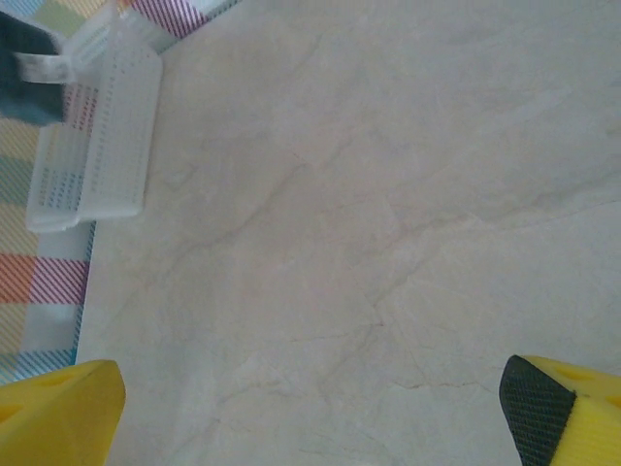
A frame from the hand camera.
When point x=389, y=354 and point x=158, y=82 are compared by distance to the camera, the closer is point x=389, y=354.
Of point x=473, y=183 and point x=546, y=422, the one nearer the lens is point x=546, y=422.
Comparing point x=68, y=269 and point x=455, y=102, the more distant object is point x=68, y=269.
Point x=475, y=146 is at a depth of 29cm.
